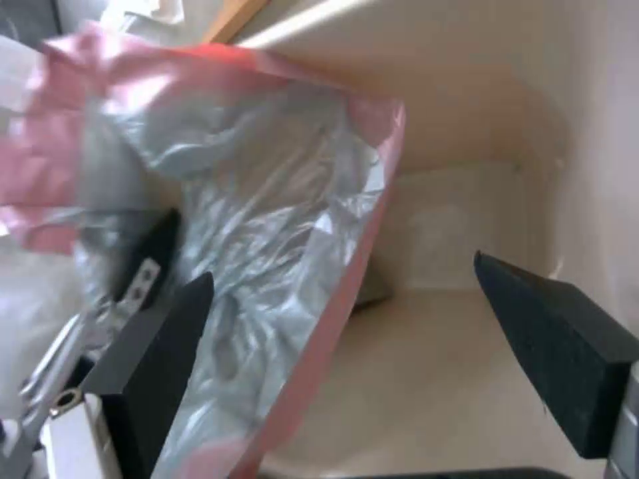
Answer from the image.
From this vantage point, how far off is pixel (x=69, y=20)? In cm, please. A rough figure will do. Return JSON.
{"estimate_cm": 53}
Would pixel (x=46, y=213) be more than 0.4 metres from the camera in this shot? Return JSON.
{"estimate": false}
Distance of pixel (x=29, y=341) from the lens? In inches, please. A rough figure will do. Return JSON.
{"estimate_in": 13}
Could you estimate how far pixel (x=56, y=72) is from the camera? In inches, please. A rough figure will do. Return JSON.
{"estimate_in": 6}
